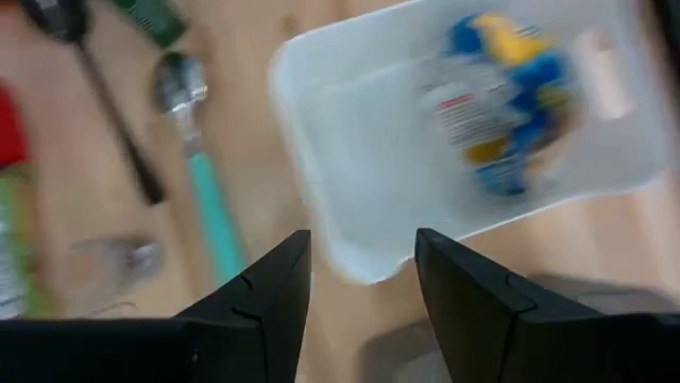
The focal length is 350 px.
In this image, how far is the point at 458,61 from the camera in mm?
248

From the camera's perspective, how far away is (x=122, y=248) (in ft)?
0.861

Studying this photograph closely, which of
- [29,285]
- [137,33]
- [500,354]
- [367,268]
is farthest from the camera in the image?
[137,33]

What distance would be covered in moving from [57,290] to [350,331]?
226mm

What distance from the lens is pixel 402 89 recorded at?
0.263 meters

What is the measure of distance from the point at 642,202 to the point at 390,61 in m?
0.228

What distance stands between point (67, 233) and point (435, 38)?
1.025 feet

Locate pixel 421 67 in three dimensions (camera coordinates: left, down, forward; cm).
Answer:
(-6.3, -9.4, 26.3)

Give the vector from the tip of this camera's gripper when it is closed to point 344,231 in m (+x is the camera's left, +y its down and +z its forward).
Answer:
(0.006, 0.013, 0.155)

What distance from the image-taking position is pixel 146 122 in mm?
263

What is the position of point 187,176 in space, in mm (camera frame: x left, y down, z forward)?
(115, -11, 264)

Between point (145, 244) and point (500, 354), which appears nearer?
point (500, 354)

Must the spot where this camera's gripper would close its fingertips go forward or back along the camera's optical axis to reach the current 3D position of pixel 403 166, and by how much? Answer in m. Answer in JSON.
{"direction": "forward", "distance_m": 0.154}

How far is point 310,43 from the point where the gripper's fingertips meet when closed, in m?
0.130

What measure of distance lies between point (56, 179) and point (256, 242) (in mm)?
160

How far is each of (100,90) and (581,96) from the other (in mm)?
376

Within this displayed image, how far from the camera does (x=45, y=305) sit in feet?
0.809

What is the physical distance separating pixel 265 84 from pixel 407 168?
0.127 metres

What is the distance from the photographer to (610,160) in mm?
270

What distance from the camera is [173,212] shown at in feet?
0.864

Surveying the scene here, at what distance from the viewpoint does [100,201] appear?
26.2 centimetres

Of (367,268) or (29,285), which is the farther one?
(29,285)

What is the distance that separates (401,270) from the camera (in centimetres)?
26.6

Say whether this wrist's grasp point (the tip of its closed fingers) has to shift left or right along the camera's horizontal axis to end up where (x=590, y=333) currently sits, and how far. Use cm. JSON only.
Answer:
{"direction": "right", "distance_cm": 2.1}

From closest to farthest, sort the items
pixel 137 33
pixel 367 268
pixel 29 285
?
1. pixel 367 268
2. pixel 29 285
3. pixel 137 33

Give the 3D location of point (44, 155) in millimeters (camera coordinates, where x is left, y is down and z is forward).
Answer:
(225, -26, 261)

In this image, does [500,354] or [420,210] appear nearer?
[500,354]
